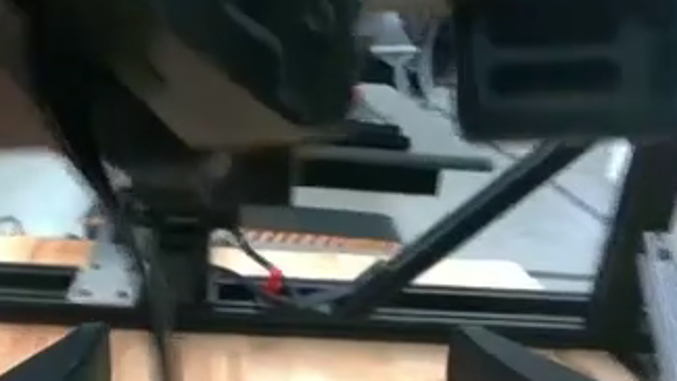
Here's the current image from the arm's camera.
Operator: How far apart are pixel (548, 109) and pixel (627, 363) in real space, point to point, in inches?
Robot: 19.9
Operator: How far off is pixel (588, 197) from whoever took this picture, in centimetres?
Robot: 410.6
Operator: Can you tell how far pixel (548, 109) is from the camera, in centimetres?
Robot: 13.2
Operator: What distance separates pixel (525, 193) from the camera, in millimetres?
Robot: 533
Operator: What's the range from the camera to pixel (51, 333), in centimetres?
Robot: 48.1
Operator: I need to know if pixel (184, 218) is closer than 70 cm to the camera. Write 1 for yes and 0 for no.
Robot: 1
